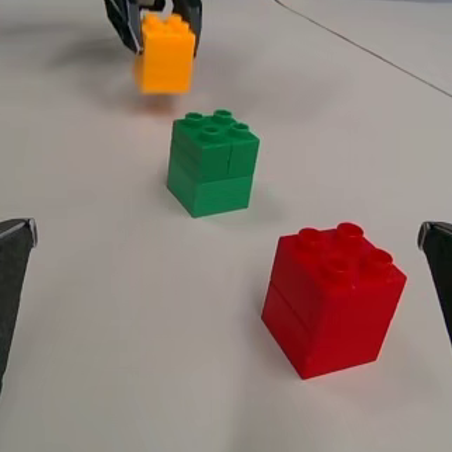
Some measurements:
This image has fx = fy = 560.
1. Looking at the picture, what's the actual width of the red studded block?
The red studded block is roughly 41 mm across.
2. I'd like the distance from the camera to the red studded block.
Seen from the camera, the red studded block lies at a depth of 167 mm.
